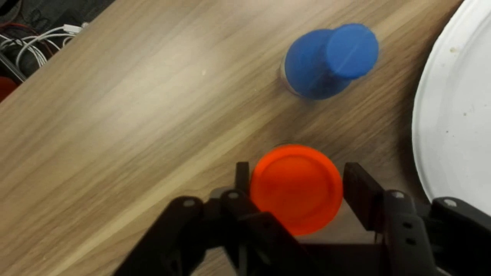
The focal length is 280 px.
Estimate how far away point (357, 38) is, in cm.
8.4
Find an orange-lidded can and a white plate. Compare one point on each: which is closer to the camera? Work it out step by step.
Orange-lidded can: pixel (296, 191), depth ≈ 15.8 cm
White plate: pixel (458, 100), depth ≈ 19.0 cm
Comparison: 15.8 < 19.0
Closer to the camera: orange-lidded can
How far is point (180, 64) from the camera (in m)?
0.20
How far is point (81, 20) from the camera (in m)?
1.14
